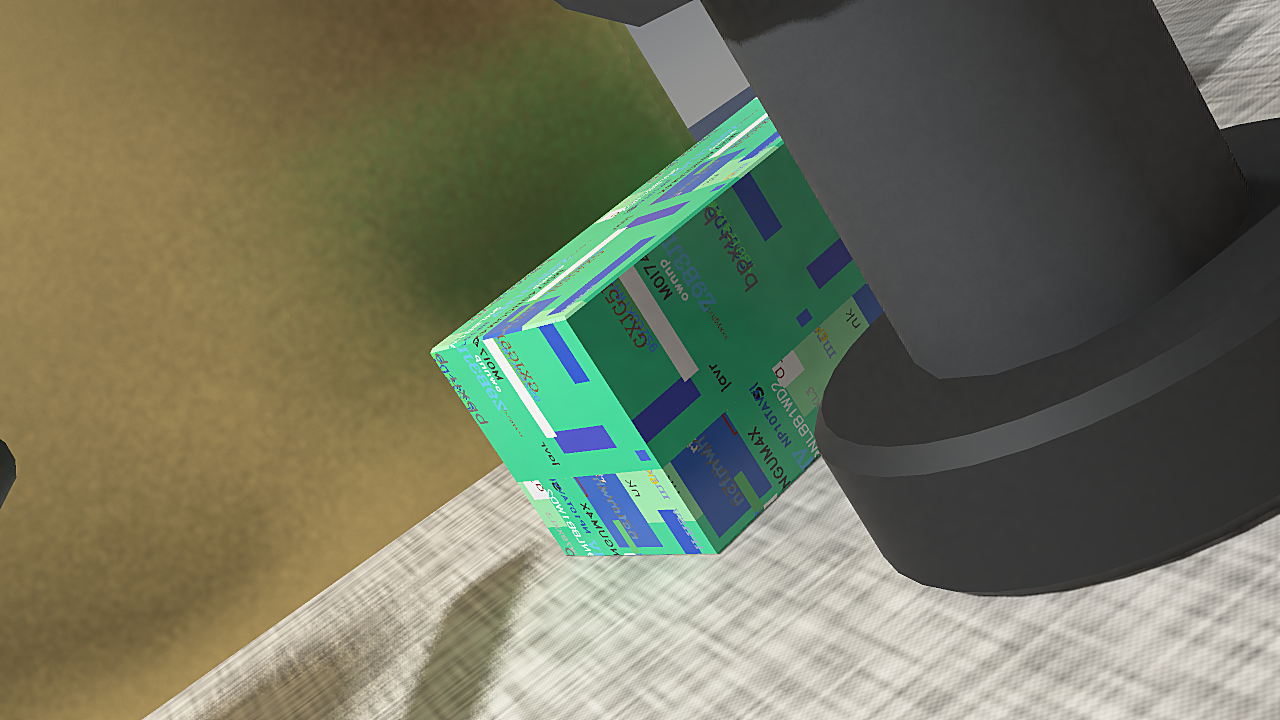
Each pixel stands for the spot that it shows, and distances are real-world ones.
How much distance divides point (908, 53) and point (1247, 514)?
0.098m

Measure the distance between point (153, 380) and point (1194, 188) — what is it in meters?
0.372

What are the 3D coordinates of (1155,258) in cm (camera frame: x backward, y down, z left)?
(-30.3, -1.8, -9.2)

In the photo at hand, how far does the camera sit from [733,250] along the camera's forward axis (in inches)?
16.74

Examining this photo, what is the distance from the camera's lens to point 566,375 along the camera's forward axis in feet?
1.352

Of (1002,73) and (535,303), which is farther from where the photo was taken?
(535,303)

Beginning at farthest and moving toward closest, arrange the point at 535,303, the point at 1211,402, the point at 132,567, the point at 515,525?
1. the point at 132,567
2. the point at 515,525
3. the point at 535,303
4. the point at 1211,402

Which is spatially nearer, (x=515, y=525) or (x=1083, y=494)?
(x=1083, y=494)

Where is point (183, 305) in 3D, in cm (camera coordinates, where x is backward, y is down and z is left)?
(-56.6, -1.8, 15.3)

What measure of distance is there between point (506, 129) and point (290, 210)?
8.0 centimetres

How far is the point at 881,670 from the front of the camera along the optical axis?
31.8 centimetres

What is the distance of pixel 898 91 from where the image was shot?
0.973 ft

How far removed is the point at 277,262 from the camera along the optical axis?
0.574 m

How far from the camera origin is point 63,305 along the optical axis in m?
0.555

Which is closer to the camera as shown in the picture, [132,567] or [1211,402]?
[1211,402]

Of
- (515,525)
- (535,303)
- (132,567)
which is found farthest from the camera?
(132,567)

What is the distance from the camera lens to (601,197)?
606mm

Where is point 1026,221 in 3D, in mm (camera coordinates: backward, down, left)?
(-300, -25, -69)

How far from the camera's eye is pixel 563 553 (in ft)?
1.573

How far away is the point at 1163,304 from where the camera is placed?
0.987 feet

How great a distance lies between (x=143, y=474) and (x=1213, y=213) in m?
0.380

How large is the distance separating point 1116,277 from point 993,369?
2.9 centimetres

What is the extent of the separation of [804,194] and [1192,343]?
0.559 feet
